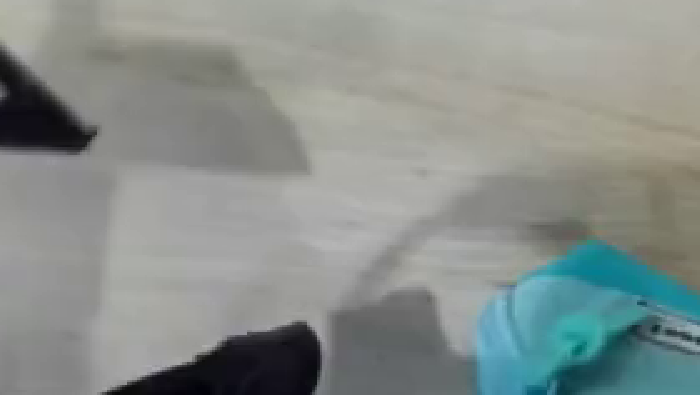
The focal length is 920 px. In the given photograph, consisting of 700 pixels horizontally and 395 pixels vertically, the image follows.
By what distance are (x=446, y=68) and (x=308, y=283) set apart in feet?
0.30

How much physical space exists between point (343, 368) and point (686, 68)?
0.527ft

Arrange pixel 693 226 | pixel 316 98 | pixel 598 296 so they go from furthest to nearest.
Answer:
pixel 316 98 > pixel 693 226 > pixel 598 296

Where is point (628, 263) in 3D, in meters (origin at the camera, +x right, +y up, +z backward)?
(0.090, -0.021, -0.287)

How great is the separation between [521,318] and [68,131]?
0.433 feet

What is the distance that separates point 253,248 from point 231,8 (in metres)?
0.09

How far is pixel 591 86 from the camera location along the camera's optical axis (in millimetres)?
318

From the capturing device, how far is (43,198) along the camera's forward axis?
353mm

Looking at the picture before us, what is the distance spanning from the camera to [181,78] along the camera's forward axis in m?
0.35

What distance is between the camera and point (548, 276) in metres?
0.28

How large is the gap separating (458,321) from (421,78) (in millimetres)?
87

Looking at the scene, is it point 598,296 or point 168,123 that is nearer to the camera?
point 598,296

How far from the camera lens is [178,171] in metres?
0.34

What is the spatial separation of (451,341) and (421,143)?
71mm

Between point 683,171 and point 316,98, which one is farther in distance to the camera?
point 316,98

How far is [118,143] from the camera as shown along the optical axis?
0.35m

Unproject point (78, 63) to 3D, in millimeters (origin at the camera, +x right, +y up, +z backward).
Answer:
(-94, 47, -356)

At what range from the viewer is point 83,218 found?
0.35 m

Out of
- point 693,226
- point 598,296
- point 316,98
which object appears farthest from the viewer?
point 316,98

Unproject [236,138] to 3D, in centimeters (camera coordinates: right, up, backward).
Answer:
(-3.9, 2.0, -34.2)

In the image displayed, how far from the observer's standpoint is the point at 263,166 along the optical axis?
1.111ft

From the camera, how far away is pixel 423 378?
319mm

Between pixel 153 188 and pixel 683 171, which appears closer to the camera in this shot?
pixel 683 171
